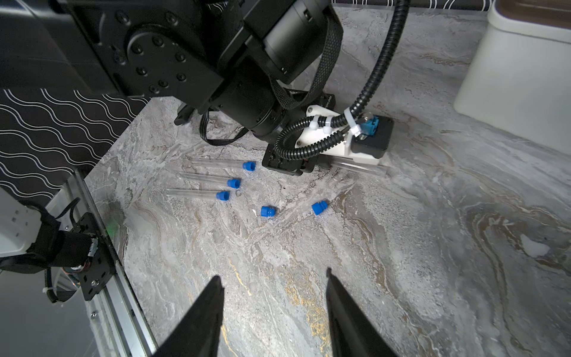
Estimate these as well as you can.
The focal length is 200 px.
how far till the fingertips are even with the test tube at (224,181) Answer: 0.275 meters
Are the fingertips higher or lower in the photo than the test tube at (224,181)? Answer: lower
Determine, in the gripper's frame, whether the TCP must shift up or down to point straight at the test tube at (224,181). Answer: down
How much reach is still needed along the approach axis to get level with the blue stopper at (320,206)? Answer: 0.179 meters
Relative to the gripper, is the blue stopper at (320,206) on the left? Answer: no
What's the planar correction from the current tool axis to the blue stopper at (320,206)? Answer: right 0.061 meters and down 0.080 meters
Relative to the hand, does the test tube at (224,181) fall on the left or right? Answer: left
